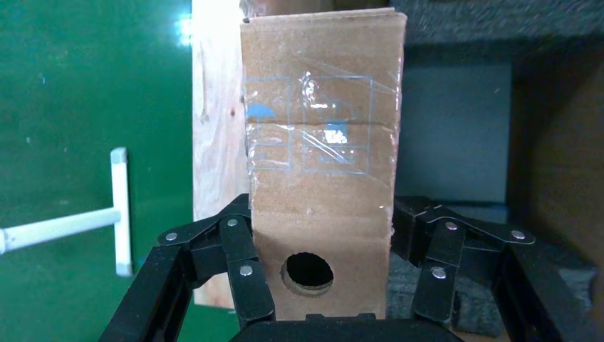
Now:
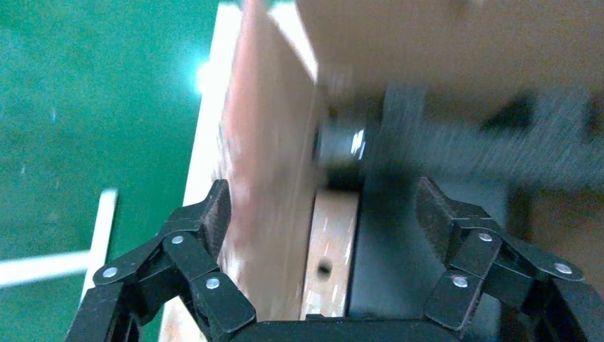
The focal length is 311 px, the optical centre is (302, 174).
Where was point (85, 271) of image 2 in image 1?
[115, 222]
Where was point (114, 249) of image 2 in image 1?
[136, 197]
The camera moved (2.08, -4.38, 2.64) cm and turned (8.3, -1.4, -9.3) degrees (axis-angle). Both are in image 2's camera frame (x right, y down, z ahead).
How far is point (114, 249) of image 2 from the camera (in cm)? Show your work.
Match in image 1: (136, 197)
Lens distortion: small
Without the rotation = (136, 197) rotated by (-8.3, 1.4, 9.3) degrees = (138, 215)
Parallax in y = 215 - 249 = -34 px
Pixels from centre = 215 - 174 = 41 px
Depth = (focal length * move down - pixels from centre * move ahead) / parallax = (311 * (-4.38) - 41 * 2.64) / (-34) = (-1362.18 - 108.24) / (-34) = -1470.42 / (-34) = 43.2 cm
